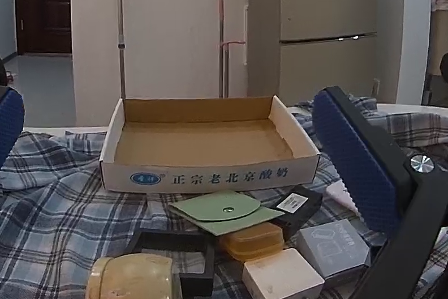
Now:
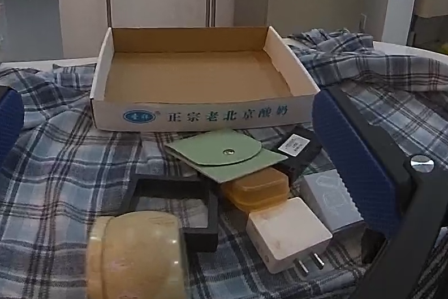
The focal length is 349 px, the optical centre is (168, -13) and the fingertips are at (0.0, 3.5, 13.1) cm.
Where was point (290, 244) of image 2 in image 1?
[283, 289]
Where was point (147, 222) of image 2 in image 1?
[145, 261]
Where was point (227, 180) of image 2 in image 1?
[224, 233]
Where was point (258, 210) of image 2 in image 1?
[253, 260]
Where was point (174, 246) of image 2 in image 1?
[167, 283]
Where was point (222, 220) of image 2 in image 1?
[218, 269]
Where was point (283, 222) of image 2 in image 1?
[276, 269]
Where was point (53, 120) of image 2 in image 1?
[64, 180]
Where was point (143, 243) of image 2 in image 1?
[139, 277]
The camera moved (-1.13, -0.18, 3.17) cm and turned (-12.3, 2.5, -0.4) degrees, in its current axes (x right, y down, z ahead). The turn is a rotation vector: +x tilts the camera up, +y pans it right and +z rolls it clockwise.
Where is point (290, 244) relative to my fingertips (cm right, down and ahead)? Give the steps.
In image 1: (283, 289)
Lens distortion: too large to triangulate
Estimated depth ≈ 17.0 cm
Right of the camera ≈ 7.9 cm
Down from the camera ≈ 16.7 cm
Offset = (right, down, depth) - fingertips = (7.9, 16.7, 17.0) - (0.0, 3.5, 13.1) = (7.9, 13.2, 3.9) cm
Is that point where the fingertips would close? no
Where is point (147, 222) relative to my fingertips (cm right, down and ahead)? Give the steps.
In image 1: (145, 261)
Lens distortion: too large to triangulate
Estimated depth ≈ 15.1 cm
Right of the camera ≈ -1.1 cm
Down from the camera ≈ 12.2 cm
Offset = (right, down, depth) - fingertips = (-1.1, 12.2, 15.1) - (0.0, 3.5, 13.1) = (-1.1, 8.7, 2.0) cm
Is that point where the fingertips would close? no
